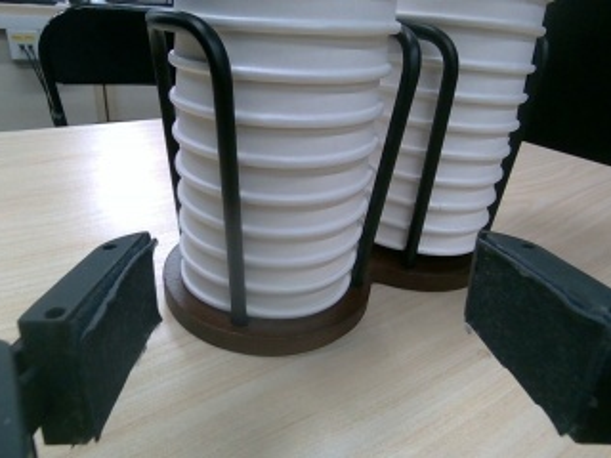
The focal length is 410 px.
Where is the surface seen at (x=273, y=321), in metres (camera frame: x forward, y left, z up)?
(0.179, 0.014, -0.040)

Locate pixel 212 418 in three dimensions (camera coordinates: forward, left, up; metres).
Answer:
(0.147, 0.034, -0.069)

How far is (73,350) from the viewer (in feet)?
0.202

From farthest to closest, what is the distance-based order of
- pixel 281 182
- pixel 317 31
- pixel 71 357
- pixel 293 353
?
pixel 293 353, pixel 281 182, pixel 317 31, pixel 71 357

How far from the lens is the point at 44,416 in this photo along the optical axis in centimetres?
6.4

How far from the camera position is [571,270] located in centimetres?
8.6

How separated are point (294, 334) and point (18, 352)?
0.124m

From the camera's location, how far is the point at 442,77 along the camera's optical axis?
0.190 m

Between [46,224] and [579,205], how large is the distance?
0.412 metres

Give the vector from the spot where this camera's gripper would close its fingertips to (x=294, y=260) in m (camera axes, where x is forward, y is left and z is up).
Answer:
(0.054, 0.005, -0.006)

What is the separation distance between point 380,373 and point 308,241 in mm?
65

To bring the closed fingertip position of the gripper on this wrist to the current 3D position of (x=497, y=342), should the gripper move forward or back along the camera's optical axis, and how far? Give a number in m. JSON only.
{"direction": "back", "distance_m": 0.018}

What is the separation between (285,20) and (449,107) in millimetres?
97

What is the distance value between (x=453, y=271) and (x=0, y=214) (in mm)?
284

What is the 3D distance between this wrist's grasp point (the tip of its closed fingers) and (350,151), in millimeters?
57

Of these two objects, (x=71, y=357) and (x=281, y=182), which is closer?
(x=71, y=357)

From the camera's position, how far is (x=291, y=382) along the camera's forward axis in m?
0.166

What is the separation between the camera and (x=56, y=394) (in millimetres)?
63

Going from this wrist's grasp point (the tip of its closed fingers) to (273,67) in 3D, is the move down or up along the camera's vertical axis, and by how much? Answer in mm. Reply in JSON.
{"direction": "up", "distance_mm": 57}

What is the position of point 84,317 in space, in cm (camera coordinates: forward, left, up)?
(6.4, 3.6, -1.4)

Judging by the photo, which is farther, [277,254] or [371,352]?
[371,352]

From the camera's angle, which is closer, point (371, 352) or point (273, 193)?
point (273, 193)

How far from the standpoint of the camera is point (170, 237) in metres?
0.255

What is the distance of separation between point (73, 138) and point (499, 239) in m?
0.428

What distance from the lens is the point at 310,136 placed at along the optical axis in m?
0.143

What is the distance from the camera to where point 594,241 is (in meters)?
0.307

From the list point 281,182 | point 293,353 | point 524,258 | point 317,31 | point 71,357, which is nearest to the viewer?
point 71,357
